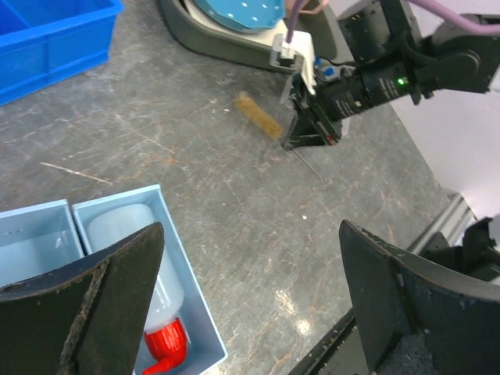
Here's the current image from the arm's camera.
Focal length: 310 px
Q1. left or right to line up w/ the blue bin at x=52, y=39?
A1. Left.

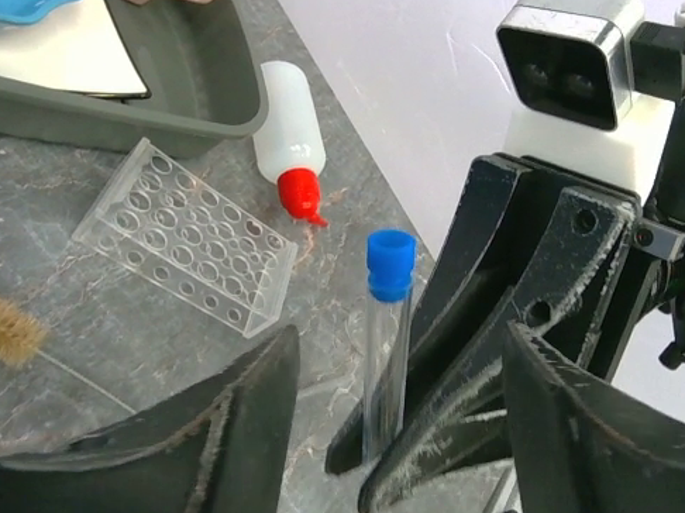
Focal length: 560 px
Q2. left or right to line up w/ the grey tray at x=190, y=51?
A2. Left.

